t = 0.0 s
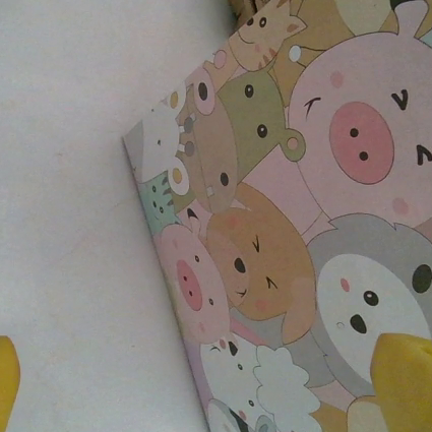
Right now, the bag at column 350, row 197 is 7.8 centimetres from the gripper tips.
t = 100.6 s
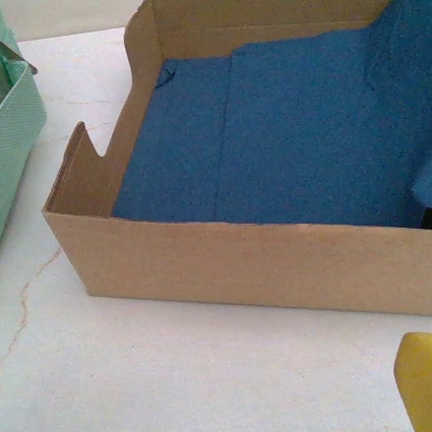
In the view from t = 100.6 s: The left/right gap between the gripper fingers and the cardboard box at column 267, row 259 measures 2.6 centimetres to the right.
